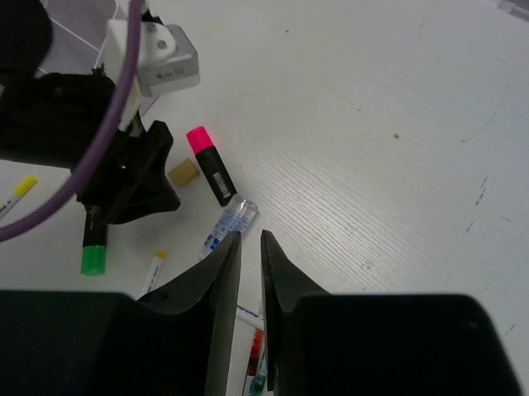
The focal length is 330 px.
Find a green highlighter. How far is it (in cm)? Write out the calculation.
Location: (94, 241)
Edges: (83, 240), (106, 241)
Span in the image = √((106 − 83)² + (241 − 240)²) = 23 px
Real span ≈ 2.6 cm
Depth = focal length × real span ÷ span in the image = 330 × 2.6 ÷ 23 = 37.3 cm
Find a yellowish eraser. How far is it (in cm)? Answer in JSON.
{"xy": [184, 172], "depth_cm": 39.5}
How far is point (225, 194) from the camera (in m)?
0.38
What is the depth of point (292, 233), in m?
0.37
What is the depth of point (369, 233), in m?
0.36
